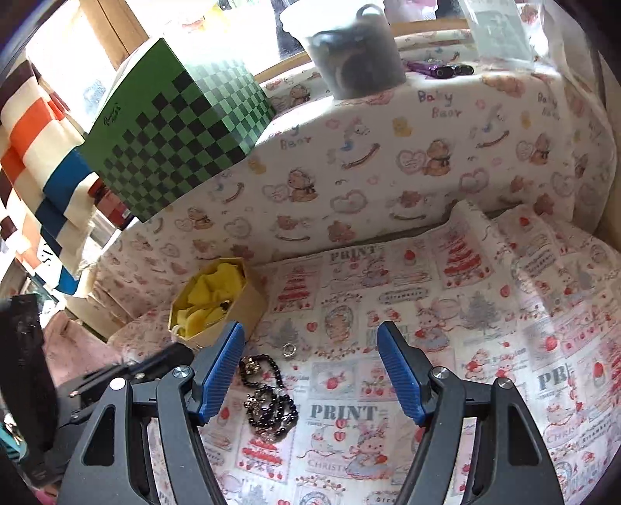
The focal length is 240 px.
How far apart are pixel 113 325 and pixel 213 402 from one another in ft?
3.89

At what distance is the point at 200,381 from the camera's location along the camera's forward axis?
0.234ft

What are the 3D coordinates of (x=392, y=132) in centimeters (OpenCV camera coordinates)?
(6.8, -10.8, 16.9)

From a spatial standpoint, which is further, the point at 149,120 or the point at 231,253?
the point at 231,253

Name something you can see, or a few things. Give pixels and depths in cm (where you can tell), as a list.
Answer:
- raised bear-print ledge (387, 163): 19.2 cm
- printed cloth (485, 311): 14.8 cm
- green checkered box (179, 128): 15.1 cm
- black bead bracelet (268, 400)
- dark tub (352, 58)

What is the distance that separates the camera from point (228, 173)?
21.2 cm

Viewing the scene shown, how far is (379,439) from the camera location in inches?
4.95

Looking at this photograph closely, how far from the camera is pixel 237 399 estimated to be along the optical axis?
7.67 inches

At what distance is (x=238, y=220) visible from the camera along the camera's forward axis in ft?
0.86

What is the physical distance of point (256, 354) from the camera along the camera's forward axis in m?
0.22

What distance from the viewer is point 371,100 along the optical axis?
0.15 m

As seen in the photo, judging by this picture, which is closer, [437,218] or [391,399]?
[391,399]

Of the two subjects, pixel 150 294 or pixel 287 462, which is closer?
pixel 287 462

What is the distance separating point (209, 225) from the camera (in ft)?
0.89

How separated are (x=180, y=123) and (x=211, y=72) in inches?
2.13

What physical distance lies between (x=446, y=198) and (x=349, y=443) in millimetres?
236

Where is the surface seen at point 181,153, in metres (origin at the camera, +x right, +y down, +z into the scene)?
(-0.113, -0.095, 0.170)

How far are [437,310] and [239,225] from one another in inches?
8.91
